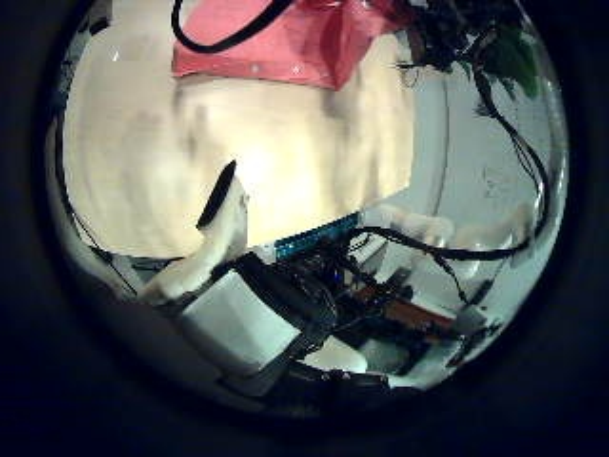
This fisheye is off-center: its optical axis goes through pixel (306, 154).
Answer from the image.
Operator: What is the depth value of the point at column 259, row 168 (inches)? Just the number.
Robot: 9.1
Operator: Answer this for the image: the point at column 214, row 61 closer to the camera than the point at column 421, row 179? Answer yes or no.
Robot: Yes.
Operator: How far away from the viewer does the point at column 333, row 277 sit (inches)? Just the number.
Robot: 18.9
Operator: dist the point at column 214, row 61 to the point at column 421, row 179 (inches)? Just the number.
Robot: 53.3
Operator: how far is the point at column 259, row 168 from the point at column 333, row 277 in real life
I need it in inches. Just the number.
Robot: 22.9
